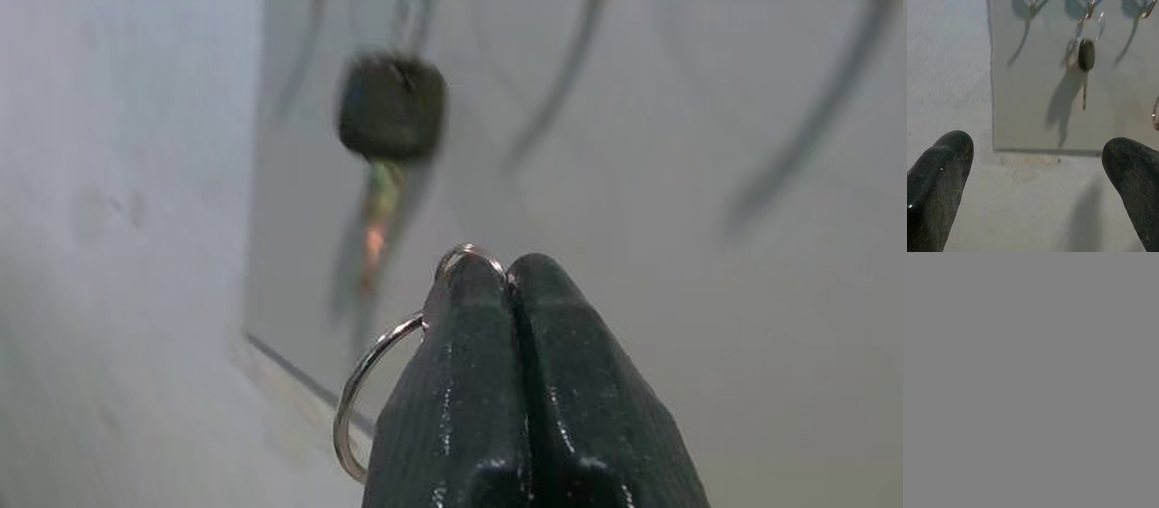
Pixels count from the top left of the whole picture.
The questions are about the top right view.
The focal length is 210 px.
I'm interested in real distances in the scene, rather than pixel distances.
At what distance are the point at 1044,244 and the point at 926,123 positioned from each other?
27.0 cm

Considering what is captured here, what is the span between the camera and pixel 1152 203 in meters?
0.071

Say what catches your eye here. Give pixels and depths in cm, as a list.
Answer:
- hanging key (1085, 55): 23.6 cm

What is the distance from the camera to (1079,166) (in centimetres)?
31.1

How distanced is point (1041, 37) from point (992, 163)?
7.32 inches

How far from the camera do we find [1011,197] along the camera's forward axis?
0.328 meters

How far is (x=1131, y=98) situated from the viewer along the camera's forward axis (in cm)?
27.5

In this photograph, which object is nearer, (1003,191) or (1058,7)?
(1058,7)

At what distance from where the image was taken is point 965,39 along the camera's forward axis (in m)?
0.261

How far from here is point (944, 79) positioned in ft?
0.905

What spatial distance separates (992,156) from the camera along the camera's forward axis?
1.009 feet

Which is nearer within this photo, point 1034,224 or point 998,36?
point 998,36

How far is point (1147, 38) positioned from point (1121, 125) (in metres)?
0.109

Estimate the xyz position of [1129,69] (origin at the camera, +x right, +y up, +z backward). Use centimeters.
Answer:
(11.8, 6.9, -26.3)

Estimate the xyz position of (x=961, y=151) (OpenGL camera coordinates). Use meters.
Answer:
(-0.029, -0.010, -0.085)

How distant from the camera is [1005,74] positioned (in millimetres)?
271

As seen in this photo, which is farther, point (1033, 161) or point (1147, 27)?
point (1033, 161)

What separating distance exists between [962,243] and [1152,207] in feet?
1.217
